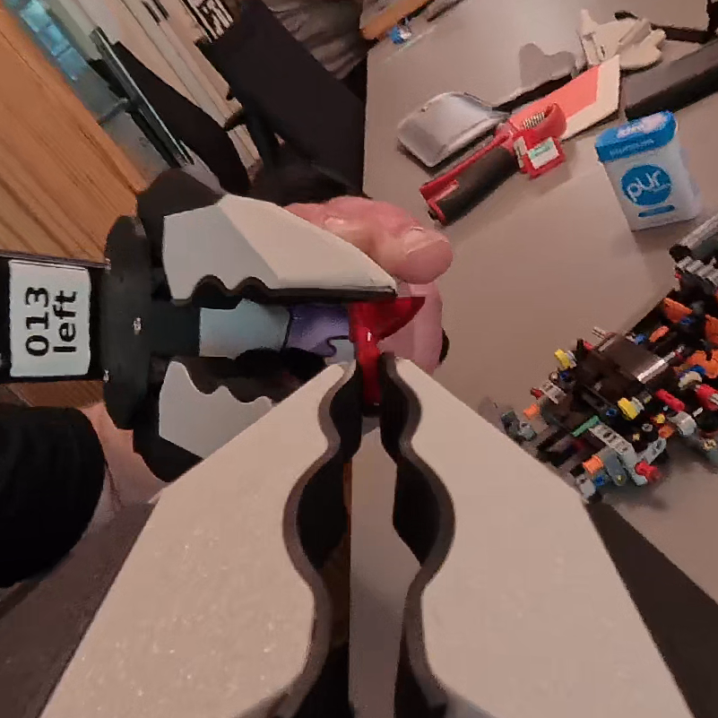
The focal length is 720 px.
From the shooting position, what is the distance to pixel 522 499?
93 mm

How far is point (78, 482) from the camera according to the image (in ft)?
1.519

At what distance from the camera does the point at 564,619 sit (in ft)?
0.246

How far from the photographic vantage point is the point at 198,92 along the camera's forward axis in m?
5.229

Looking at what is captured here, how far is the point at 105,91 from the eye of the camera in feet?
14.013

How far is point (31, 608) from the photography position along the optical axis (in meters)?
0.076

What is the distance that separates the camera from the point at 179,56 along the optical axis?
17.303 feet

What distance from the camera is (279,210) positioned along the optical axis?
18.1 centimetres

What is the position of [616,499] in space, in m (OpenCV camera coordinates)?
(0.134, 0.076, 0.366)

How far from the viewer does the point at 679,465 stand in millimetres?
360
